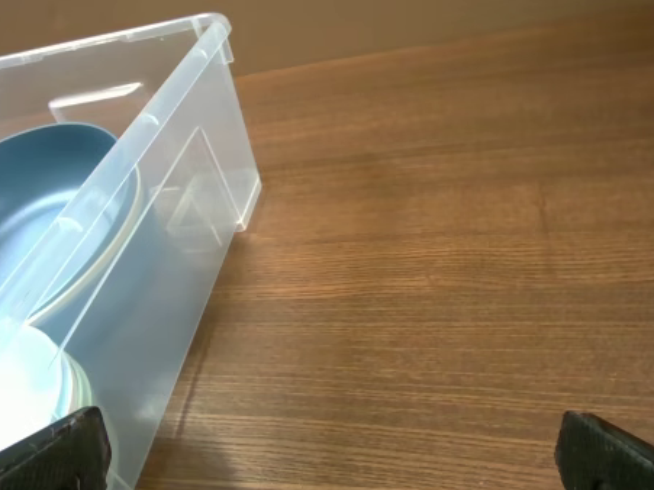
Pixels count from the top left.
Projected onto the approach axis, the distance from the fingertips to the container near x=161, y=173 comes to one hundred seventy-eight millimetres.
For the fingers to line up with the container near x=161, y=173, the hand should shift one hundred millimetres left.
